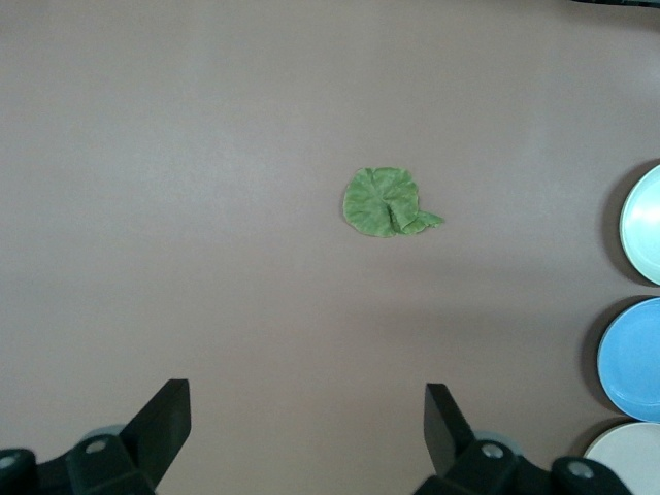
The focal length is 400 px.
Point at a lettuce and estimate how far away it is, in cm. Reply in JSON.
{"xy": [386, 201], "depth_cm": 60.2}
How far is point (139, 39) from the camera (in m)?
0.590
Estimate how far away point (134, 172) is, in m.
0.607
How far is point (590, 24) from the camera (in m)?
0.586
